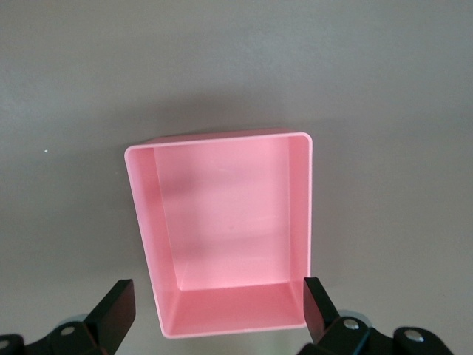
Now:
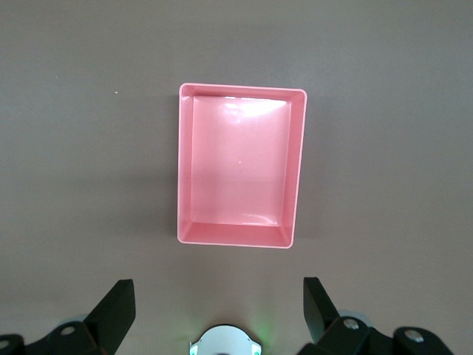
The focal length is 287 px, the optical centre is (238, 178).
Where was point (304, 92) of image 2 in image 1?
[306, 135]
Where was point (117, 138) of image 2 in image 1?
[64, 210]
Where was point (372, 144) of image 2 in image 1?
[400, 175]
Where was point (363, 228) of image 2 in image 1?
[391, 271]
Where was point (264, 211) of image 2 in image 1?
[268, 267]
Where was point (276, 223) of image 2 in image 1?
[284, 279]
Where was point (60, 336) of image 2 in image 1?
on the gripper
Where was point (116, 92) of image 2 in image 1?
[46, 150]
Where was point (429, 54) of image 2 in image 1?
out of view
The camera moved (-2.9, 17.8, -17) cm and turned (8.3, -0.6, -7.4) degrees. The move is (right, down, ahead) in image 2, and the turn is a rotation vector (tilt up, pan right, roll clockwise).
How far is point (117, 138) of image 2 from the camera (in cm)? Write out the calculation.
Same point in image 1: (64, 210)
Lens distortion: small
Corrected for the turn = (64, 210) rotated by (-8.3, 0.6, 7.4) degrees = (59, 229)
Disparity in y = 229 - 138 = 91 px
Pixels from centre = 229 - 178 = 51 px
Depth = (focal length * move down - pixels from centre * move ahead) / disparity = (287 * 17.8 - 51 * (-17)) / 91 = (5108.6 - (-867)) / 91 = 5975.6 / 91 = 65.7 cm
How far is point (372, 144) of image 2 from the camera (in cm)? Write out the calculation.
Same point in image 1: (400, 175)
Lens distortion: small
Corrected for the turn = (400, 175) rotated by (-8.3, 0.6, 7.4) degrees = (403, 238)
Disparity in y = 238 - 144 = 94 px
Pixels from centre = 238 - 178 = 60 px
Depth = (focal length * move down - pixels from centre * move ahead) / disparity = (287 * 17.8 - 60 * (-17)) / 94 = (5108.6 - (-1020)) / 94 = 6128.6 / 94 = 65.2 cm
